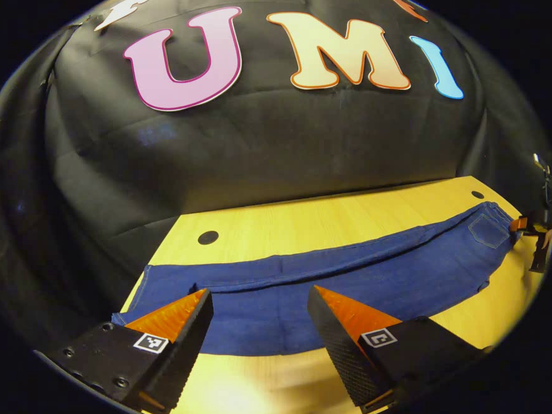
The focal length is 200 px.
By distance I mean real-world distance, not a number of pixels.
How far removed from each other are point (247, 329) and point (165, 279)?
0.732 feet

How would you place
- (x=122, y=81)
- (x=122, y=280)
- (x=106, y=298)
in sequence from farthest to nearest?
(x=122, y=280)
(x=106, y=298)
(x=122, y=81)

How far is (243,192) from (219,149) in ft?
0.49

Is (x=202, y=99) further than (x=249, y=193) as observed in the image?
No

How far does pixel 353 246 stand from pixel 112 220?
29.06 inches

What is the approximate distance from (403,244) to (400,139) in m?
0.33

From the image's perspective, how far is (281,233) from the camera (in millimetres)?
453

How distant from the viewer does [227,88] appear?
358mm

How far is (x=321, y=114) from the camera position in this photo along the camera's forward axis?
0.41m

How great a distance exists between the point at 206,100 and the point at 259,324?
0.50m

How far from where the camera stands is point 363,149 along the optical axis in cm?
47.0

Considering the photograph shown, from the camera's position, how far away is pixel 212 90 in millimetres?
355

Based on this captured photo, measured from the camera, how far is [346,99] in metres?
0.39

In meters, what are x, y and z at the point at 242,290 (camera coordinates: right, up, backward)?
(-0.054, -0.160, -0.310)

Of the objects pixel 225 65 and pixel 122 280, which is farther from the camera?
pixel 122 280

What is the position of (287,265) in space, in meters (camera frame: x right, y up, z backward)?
(0.023, -0.120, -0.352)

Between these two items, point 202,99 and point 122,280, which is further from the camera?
point 122,280

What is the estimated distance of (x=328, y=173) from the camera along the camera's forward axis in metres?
0.51

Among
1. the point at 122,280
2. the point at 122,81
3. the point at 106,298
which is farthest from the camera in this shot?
the point at 122,280

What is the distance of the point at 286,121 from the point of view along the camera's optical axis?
418 mm

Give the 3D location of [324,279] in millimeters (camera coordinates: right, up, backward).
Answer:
(83, -135, -306)

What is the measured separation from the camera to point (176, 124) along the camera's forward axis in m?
0.40

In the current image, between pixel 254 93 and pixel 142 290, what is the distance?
1.775ft
